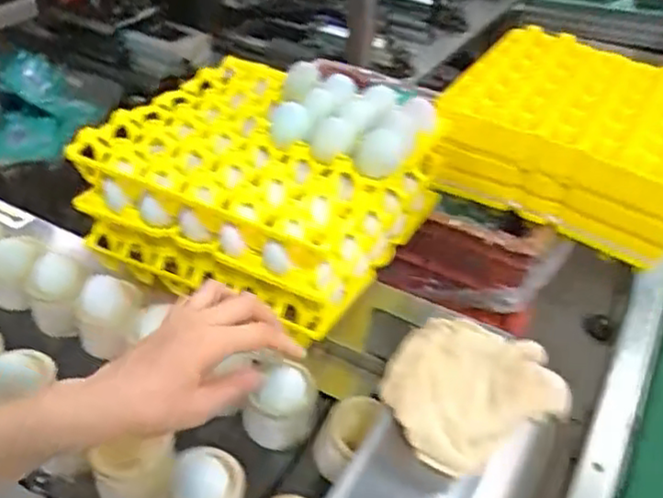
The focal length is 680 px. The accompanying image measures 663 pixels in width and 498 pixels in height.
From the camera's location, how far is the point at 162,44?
172.3cm

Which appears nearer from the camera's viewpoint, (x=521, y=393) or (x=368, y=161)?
(x=521, y=393)

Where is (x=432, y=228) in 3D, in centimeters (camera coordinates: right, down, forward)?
(12.1, -2.5, 82.3)

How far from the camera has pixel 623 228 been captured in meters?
0.747

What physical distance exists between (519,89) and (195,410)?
1.815 feet

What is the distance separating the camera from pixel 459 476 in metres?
0.477

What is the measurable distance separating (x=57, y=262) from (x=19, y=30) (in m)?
1.346

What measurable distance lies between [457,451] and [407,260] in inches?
16.04

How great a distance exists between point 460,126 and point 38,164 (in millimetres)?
1134

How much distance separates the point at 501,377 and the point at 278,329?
0.183m

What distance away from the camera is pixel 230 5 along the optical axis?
79.71 inches

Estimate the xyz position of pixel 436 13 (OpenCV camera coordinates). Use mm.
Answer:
(315, -705, 2046)

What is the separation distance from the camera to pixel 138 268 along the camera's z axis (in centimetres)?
70.7

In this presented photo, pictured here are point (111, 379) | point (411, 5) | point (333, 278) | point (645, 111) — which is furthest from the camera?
point (411, 5)

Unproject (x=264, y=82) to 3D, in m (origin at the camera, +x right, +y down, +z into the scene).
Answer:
(-0.080, -0.197, 0.810)

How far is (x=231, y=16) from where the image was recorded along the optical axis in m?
2.053

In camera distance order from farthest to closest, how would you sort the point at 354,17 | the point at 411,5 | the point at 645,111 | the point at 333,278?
the point at 411,5, the point at 354,17, the point at 645,111, the point at 333,278

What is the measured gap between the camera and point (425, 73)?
1.866 m

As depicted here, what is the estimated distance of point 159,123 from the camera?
28.30 inches

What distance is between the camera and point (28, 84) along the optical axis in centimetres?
178.0

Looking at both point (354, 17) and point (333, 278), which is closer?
point (333, 278)

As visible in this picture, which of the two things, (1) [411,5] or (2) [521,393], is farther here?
(1) [411,5]

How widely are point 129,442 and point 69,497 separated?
69 millimetres
